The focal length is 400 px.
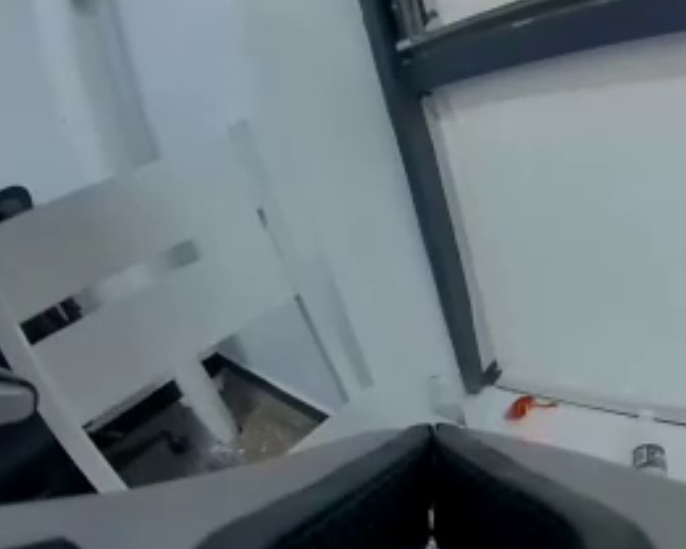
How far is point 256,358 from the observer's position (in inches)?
53.49

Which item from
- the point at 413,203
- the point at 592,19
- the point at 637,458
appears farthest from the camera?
the point at 413,203

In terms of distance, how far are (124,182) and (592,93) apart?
670mm

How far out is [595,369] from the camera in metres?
0.757

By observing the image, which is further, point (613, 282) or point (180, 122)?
point (180, 122)

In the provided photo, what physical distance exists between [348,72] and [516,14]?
31.6 centimetres

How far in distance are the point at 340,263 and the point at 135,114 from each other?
0.874m

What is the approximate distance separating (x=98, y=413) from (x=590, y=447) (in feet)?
2.782

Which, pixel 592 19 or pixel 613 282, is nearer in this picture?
pixel 592 19

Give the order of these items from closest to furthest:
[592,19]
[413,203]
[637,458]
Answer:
[592,19] < [637,458] < [413,203]

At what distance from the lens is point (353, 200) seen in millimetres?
723

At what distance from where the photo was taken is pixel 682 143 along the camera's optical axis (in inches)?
17.11

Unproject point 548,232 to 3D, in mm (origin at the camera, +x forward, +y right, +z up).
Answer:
(697, 395, 77)

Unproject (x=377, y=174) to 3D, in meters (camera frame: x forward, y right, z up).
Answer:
(0.747, 0.062, 0.191)

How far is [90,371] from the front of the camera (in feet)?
1.390

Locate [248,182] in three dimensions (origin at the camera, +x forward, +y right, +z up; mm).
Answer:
(506, -123, 115)

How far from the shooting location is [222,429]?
1281mm

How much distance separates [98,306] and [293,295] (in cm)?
23.7

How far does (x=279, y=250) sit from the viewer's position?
53.7 centimetres

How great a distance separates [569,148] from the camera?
1.916ft

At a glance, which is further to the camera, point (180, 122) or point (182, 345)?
point (180, 122)

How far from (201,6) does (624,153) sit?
796 mm

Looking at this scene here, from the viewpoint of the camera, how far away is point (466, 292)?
904 millimetres
